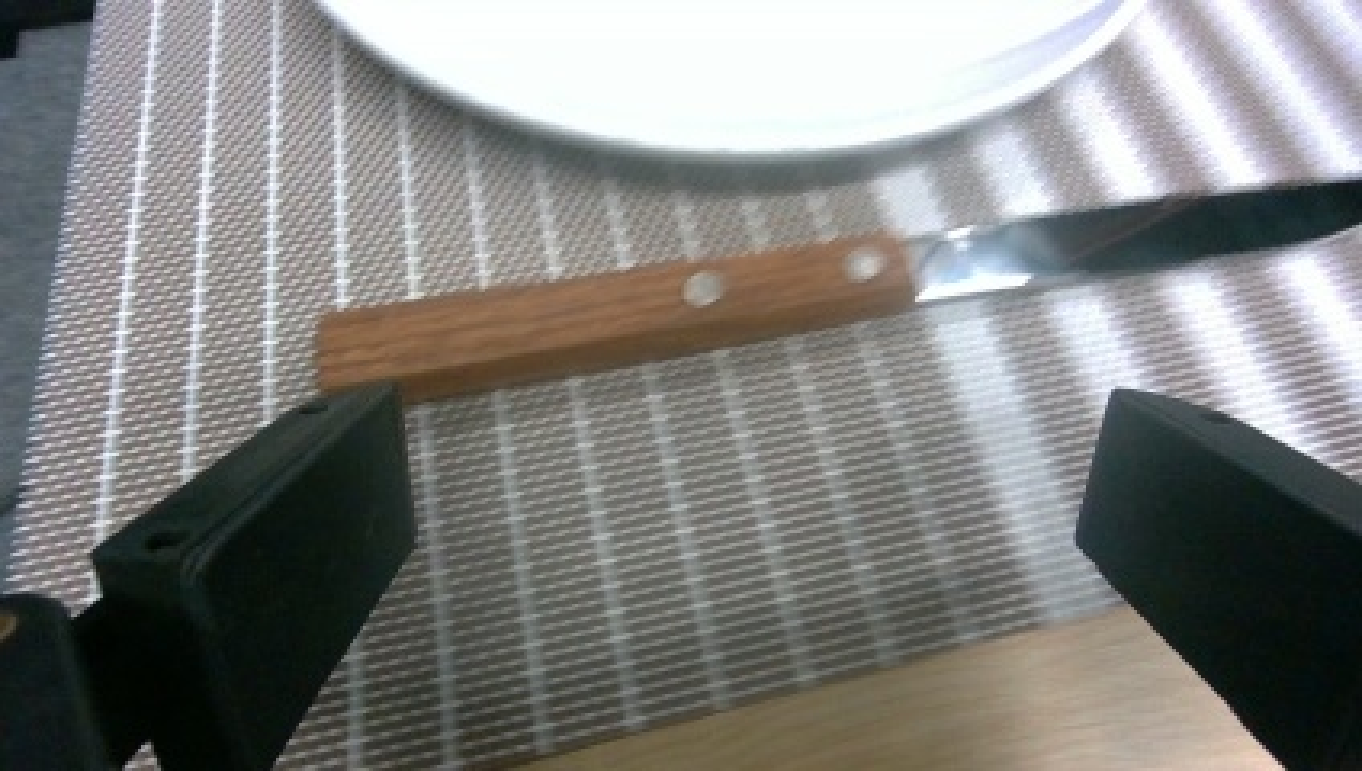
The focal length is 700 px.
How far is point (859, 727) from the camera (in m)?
0.099
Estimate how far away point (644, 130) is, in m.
0.118
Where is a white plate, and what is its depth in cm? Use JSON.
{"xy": [701, 75], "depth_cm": 14.5}
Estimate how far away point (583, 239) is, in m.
0.131
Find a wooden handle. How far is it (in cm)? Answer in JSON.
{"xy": [470, 342], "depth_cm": 11.0}
